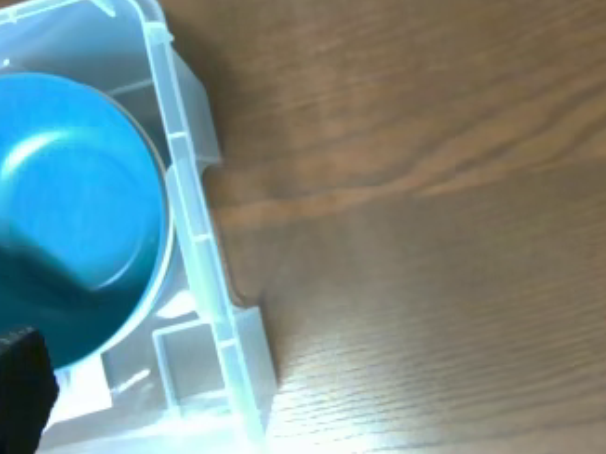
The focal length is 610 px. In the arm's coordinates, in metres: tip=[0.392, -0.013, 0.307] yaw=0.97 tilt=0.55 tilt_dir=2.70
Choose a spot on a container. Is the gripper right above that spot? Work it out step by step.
Container: pixel (160, 413)
Where the gripper would land: (378, 266)
Offset right in the image ≈ -0.149 m
Offset up in the image ≈ -0.102 m
Image right, in the arm's axes = (cos(yaw), sin(yaw)) = (cos(0.97), sin(0.97)) = (0.565, 0.825)
Image up, in the arm's axes = (-sin(yaw), cos(yaw)) = (-0.825, 0.565)
Move = offset right * image right + offset up * image up = -0.149 * (0.565, 0.825) + (-0.102) * (-0.825, 0.565) = (0.000, -0.181) m
Goal = tip + move = (0.392, -0.013) + (0.000, -0.181) = (0.392, -0.194) m
Length of the move = sqrt(0.000^2 + (-0.181)^2) = 0.181 m
Lined up (within 0.02 m)? 0.181 >= 0.02, so no
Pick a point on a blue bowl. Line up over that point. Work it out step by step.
Blue bowl: pixel (28, 227)
Where the gripper would land: (378, 266)
Offset right in the image ≈ -0.228 m
Offset up in the image ≈ 0.025 m
Image right, in the arm's axes = (cos(yaw), sin(yaw)) = (cos(0.97), sin(0.97)) = (0.565, 0.825)
Image up, in the arm's axes = (-sin(yaw), cos(yaw)) = (-0.825, 0.565)
Move = offset right * image right + offset up * image up = -0.228 * (0.565, 0.825) + 0.025 * (-0.825, 0.565) = (-0.149, -0.174) m
Goal = tip + move = (0.392, -0.013) + (-0.149, -0.174) = (0.243, -0.187) m
Length of the move = sqrt((-0.149)^2 + (-0.174)^2) = 0.229 m
Lined up to begin with (within 0.02 m)? 0.229 >= 0.02, so no
